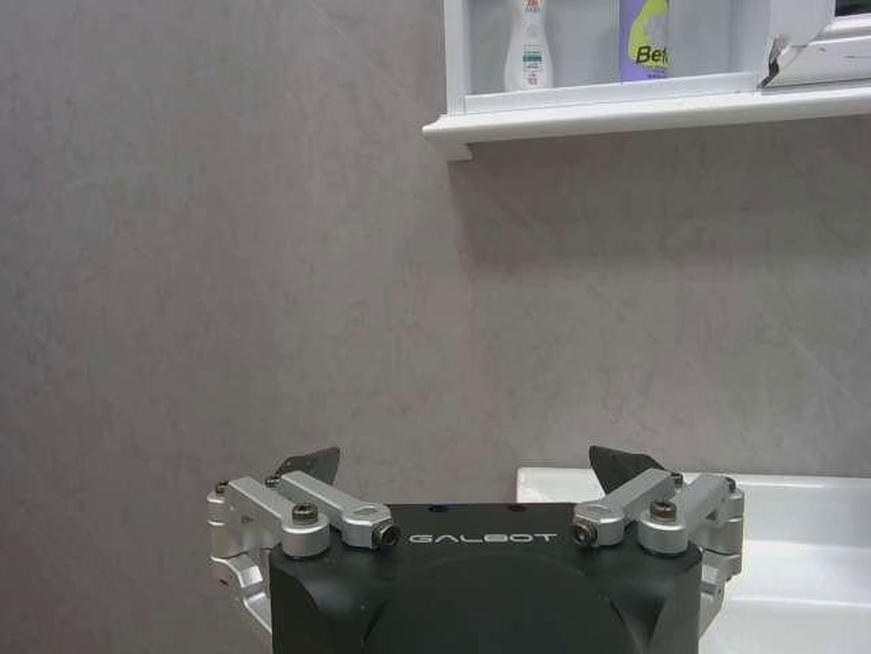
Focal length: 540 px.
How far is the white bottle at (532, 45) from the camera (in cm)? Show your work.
True span ≈ 3.7 cm
Opposite edges: (509, 45), (547, 45)
Apparent span = 547 - 509 = 38 px
Distance from the camera = focal length × true span / apparent span = 540 × 3.7 / 38 = 52.6 cm
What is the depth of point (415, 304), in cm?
64.4
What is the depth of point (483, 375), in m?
0.640
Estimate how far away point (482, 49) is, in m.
0.587
